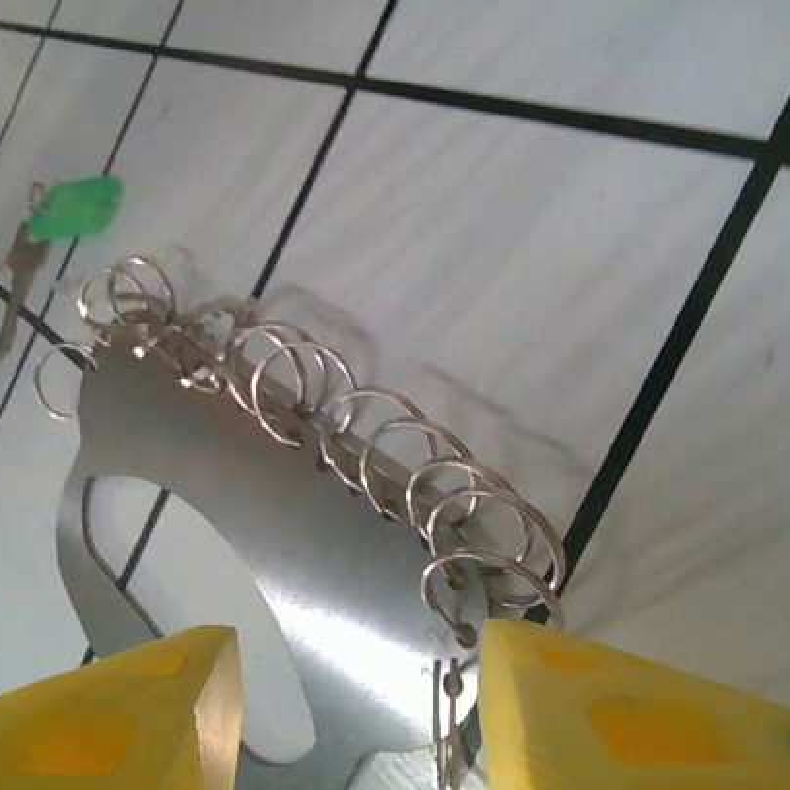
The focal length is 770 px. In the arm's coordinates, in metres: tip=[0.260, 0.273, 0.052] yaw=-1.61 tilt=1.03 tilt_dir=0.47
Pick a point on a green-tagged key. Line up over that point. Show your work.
Green-tagged key: pixel (78, 208)
Where the gripper would land: (525, 666)
Gap right in the image ≈ -0.142 m
Gap up in the image ≈ 0.146 m
Image right, in the arm's axes = (cos(yaw), sin(yaw)) = (cos(-1.61), sin(-1.61)) = (-0.039, -0.999)
Image up, in the arm's axes = (-sin(yaw), cos(yaw)) = (0.999, -0.039)
Move = gap right × image right + gap up × image up = -0.142 × (-0.039, -0.999) + 0.146 × (0.999, -0.039) = (0.151, 0.136) m
New position = tip + move = (0.260, 0.273) + (0.151, 0.136) = (0.411, 0.409) m
Length of the move = √(0.151² + 0.136²) = 0.203 m
Lined up before the move (within 0.02 m)? 0.203 ≥ 0.02, so no
